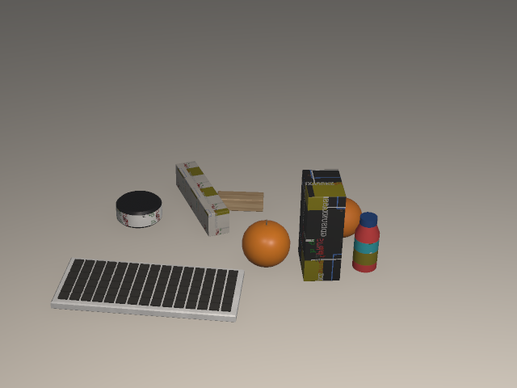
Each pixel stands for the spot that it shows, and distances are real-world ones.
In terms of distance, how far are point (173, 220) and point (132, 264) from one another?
180mm

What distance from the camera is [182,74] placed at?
237.5cm

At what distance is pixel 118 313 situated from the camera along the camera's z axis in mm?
1555

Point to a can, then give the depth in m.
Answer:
(139, 208), 1.767 m

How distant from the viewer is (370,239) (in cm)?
163.5

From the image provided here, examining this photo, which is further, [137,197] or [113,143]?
[113,143]

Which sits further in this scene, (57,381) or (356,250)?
(356,250)

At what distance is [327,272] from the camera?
5.372 feet

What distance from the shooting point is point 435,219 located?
5.985 feet

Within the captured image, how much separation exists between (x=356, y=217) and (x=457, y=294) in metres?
0.229

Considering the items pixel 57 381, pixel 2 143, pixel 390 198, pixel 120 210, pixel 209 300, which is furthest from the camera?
pixel 2 143

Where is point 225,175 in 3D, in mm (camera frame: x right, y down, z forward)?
(-66, -38, 1952)

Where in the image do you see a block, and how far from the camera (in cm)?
(242, 200), 182.1 cm

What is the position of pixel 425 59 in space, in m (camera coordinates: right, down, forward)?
(0.431, -0.347, 2.493)

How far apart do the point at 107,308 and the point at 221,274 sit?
202 millimetres

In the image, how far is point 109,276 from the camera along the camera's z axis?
5.302ft

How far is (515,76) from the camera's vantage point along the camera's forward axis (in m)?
2.412

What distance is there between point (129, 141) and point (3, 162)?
0.877 feet

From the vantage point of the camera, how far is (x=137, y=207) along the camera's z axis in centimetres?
177.1
